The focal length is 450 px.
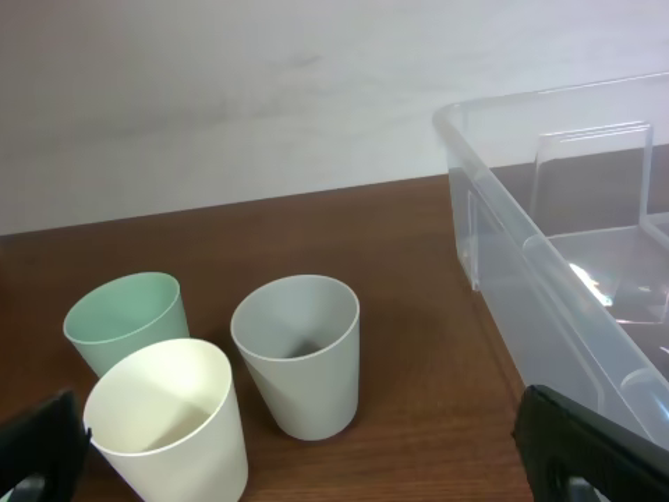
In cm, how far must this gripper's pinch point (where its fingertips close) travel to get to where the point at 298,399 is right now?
16.9

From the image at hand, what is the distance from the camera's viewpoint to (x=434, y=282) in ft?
1.37

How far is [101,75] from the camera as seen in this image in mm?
562

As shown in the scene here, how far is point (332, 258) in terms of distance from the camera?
47.8 cm

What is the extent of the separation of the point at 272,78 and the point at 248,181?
14.3cm

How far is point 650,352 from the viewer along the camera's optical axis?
31.1 centimetres

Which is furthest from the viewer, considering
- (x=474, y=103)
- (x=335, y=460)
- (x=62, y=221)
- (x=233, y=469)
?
(x=62, y=221)

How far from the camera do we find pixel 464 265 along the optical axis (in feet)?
1.39

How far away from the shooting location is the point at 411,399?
0.31 meters

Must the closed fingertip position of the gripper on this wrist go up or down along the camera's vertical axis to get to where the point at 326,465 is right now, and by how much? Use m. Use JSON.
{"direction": "down", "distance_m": 0.095}

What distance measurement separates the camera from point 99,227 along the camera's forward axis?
0.64m

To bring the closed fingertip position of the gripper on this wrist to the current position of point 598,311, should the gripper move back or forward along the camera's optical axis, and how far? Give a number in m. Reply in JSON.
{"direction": "forward", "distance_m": 0.079}

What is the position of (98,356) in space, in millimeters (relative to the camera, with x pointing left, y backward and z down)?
(147, -271, 65)

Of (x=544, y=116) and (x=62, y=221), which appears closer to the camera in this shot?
(x=544, y=116)

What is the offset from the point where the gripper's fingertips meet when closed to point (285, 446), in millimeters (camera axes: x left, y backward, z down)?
(24, -191, 91)

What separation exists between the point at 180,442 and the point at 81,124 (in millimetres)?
546

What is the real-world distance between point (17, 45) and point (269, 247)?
0.42 metres

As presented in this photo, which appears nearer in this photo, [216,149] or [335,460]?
[335,460]

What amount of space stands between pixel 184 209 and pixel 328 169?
21.9 centimetres

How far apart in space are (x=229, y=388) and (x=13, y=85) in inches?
22.94

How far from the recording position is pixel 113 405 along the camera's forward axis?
0.782 feet

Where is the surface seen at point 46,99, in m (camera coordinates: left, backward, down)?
(0.384, -0.575, -0.202)

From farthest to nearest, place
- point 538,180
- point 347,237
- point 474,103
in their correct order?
point 347,237
point 538,180
point 474,103

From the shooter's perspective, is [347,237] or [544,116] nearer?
[544,116]

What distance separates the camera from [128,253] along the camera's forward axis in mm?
556

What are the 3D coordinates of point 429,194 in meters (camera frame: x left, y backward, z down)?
(-0.118, -0.577, -0.071)

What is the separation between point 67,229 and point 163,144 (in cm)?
21.1
